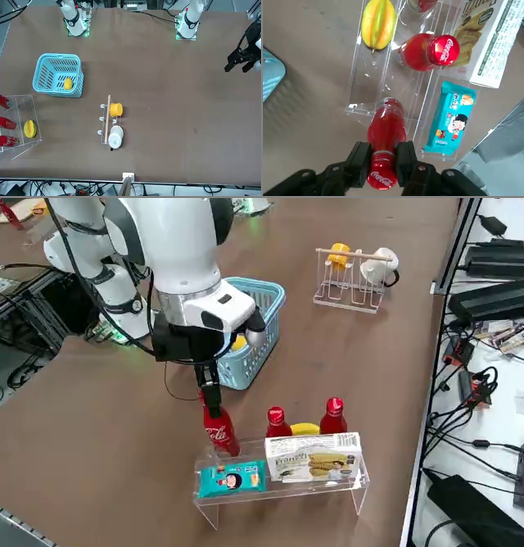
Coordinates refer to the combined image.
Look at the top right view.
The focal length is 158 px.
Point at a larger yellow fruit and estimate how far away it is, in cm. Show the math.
Position in the image: (378, 22)
Endpoints: (361, 26), (395, 26)
Size in pixels = 395 − 361 = 34 px
Physical size ≈ 7.1 cm
Depth = focal length × physical size / size in pixels = 158 × 7.1 / 34 = 33.0 cm
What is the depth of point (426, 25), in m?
0.38
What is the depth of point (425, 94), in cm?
42.4
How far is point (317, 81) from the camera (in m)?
0.39
